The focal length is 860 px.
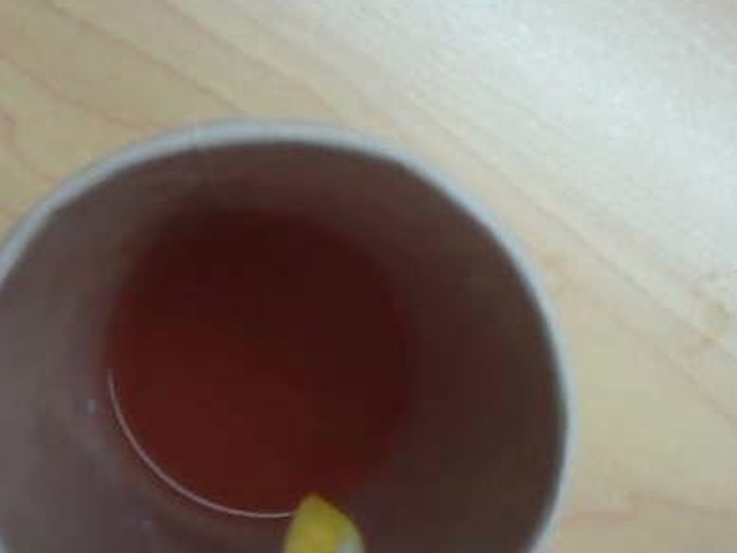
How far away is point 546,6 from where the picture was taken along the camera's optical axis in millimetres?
208

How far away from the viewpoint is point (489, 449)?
0.425ft

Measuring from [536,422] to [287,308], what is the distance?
74 millimetres

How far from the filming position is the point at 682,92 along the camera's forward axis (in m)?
0.214

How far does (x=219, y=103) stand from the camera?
197mm

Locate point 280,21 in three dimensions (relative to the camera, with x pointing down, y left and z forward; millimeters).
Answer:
(-59, 20, 199)

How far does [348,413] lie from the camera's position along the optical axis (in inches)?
7.02

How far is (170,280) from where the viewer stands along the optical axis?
171mm

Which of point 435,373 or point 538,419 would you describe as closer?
point 538,419

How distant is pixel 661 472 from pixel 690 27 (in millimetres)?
112

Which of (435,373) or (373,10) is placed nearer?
(435,373)

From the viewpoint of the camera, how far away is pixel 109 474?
0.147m

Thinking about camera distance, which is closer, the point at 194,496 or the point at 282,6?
the point at 194,496

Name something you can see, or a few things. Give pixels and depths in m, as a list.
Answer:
- paper cup (19, 377): 0.119 m

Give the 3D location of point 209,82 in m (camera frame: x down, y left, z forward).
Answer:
(-0.044, 0.036, 0.197)

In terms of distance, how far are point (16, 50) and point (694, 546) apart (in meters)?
0.198

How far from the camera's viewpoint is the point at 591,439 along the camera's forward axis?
0.693ft

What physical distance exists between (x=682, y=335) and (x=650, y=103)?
0.192ft
